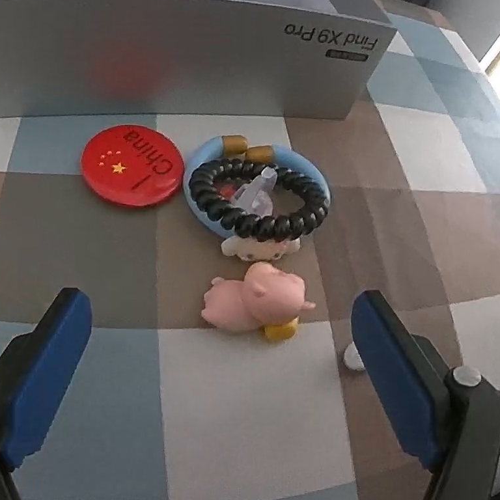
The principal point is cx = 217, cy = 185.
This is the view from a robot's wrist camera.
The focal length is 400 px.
Tell me the x, y and z of the small doll-head charm as seen from the camera, in cm, with x right, y down, z forward. -> 1.6, 2.0, 14.1
Taking the camera as the origin, where is the red round badge? Express it as x, y, z in cm along x right, y down, z forward. -> -3.4, -1.1, 15.5
